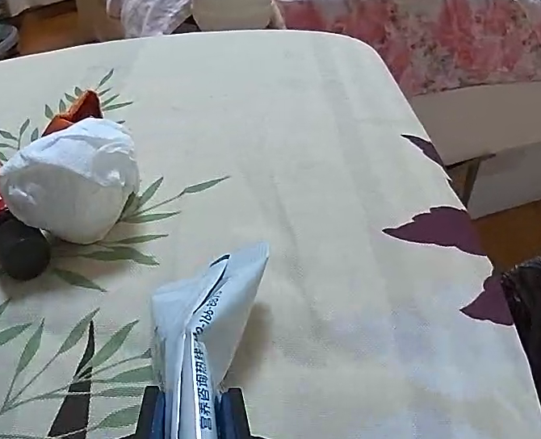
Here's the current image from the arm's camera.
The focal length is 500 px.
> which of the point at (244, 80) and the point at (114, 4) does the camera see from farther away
the point at (114, 4)
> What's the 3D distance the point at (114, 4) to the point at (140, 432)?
27.3 inches
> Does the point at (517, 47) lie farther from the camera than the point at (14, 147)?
yes
